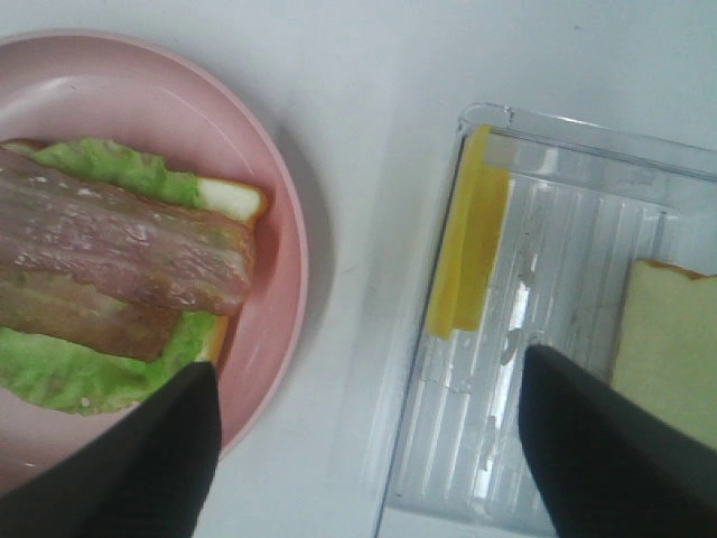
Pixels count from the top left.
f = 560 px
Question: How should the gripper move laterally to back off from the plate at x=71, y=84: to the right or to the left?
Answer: Right

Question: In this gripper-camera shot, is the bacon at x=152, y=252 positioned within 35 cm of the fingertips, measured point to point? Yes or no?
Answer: Yes

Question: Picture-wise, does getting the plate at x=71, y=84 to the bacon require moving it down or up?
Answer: Down

